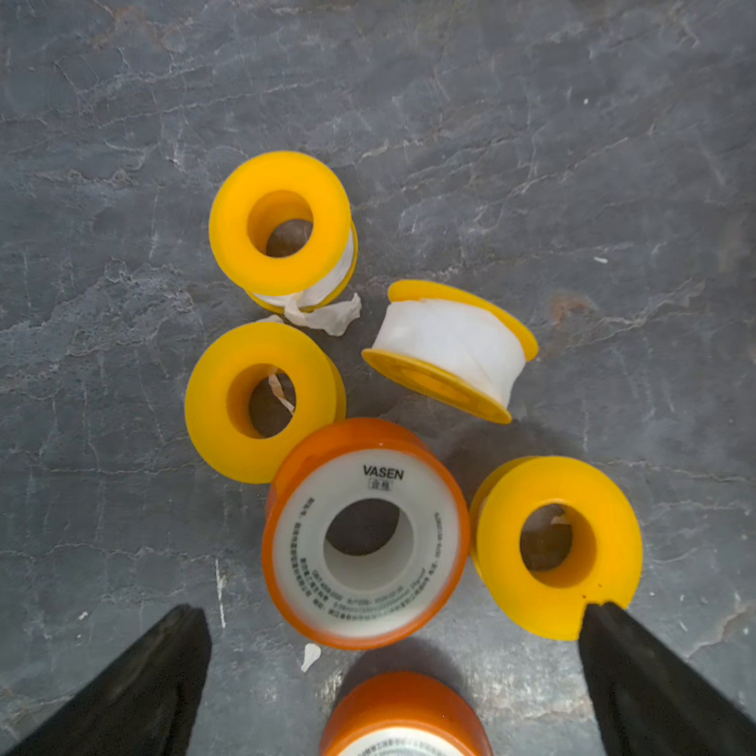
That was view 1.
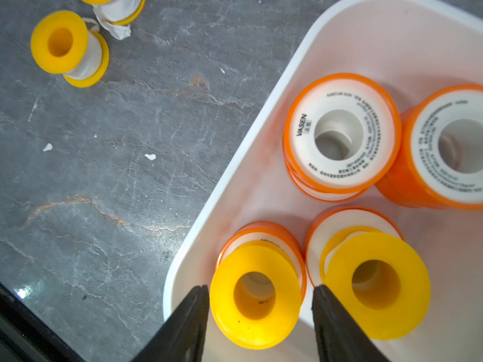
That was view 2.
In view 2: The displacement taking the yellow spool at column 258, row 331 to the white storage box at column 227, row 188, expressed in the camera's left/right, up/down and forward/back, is 0.019 metres to the left, 0.083 metres up and 0.000 metres forward.
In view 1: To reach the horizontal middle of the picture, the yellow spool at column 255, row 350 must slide right.
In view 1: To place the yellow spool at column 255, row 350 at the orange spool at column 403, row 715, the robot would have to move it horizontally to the right in the image.
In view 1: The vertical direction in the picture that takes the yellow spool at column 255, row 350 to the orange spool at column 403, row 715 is down.
